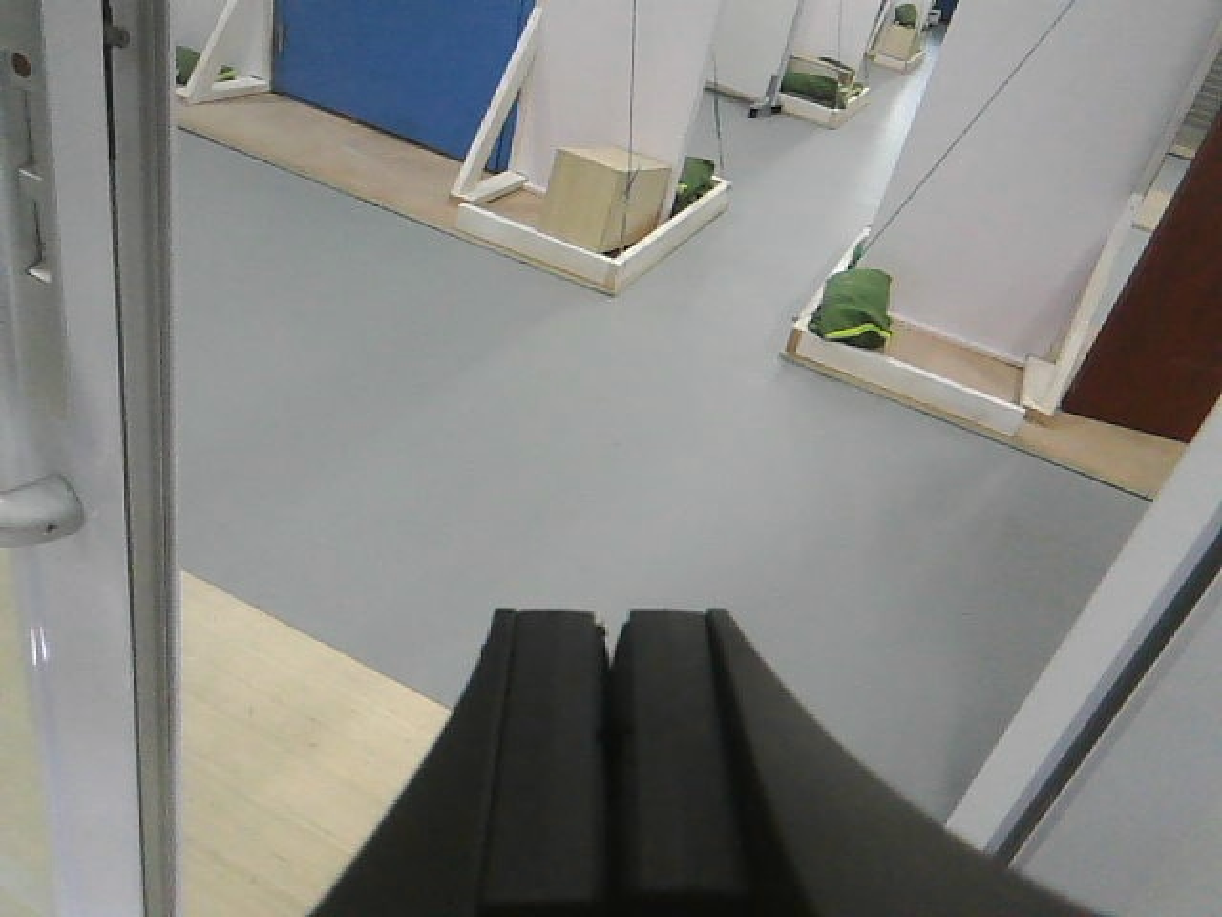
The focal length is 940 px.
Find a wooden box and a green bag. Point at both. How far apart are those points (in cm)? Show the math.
Wooden box: at (606, 195), depth ≈ 270.2 cm
Green bag: at (854, 304), depth ≈ 257.2 cm
Gap in the image plane ≈ 75.4 cm
Depth gap = 270.2 - 257.2 = 13.0 cm
Straight-line distance = √(gap in the image plane² + depth gap²) = √(75.4² + 13.0²) = 76.5 cm
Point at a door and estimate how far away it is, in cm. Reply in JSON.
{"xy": [75, 344], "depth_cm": 37.8}
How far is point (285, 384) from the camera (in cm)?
197.9
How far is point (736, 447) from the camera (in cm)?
215.0
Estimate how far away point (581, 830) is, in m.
0.07
